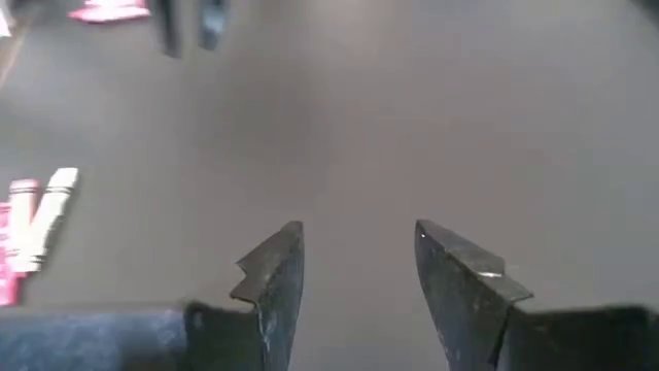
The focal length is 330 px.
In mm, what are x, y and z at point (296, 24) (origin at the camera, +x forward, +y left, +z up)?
(370, 36, 177)

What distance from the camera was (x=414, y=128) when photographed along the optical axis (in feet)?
0.929

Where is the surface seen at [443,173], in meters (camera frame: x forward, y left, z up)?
(0.260, -0.090, 0.008)

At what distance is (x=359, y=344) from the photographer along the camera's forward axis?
0.211 m

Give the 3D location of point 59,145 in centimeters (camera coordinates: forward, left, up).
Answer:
(32.6, 26.5, 3.7)

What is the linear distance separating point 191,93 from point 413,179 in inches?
9.31

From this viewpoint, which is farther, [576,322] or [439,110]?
[439,110]

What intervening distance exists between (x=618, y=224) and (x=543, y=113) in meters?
0.100

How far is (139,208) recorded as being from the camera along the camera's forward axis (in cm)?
27.9

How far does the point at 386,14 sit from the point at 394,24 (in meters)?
0.018

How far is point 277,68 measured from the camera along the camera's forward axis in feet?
1.113

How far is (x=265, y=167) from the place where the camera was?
283 millimetres

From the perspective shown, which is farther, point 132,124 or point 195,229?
point 132,124

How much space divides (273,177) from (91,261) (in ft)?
0.517

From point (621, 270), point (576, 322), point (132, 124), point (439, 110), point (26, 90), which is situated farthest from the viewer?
point (26, 90)

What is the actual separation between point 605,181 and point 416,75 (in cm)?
17.1

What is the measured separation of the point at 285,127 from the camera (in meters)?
0.301

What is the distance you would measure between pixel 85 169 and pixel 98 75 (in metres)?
0.128

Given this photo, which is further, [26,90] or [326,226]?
[26,90]

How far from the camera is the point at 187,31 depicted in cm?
38.7

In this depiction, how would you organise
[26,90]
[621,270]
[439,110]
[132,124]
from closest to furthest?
[621,270] < [439,110] < [132,124] < [26,90]

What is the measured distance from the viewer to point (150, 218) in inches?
10.76

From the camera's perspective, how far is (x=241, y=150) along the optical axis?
0.294 meters
